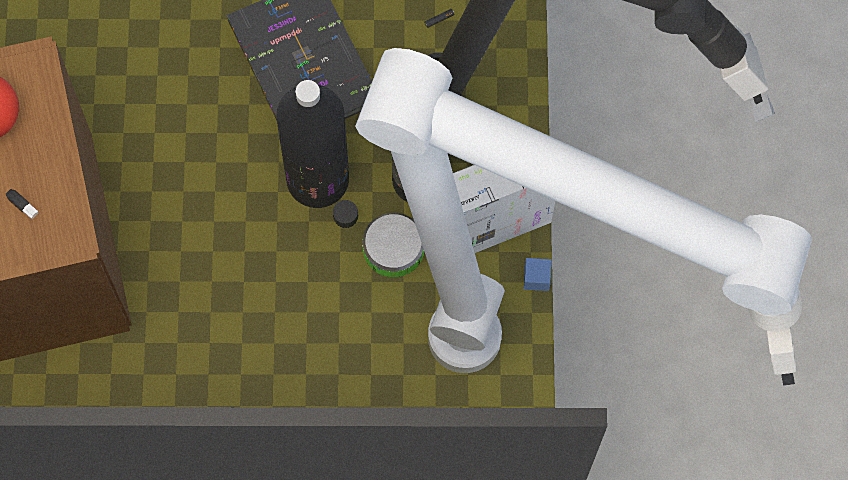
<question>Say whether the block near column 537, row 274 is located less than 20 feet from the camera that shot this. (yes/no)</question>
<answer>Yes</answer>
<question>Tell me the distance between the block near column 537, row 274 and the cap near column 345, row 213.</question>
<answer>Around 0.9 feet</answer>
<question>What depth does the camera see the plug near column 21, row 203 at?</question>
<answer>Around 8.2 feet</answer>
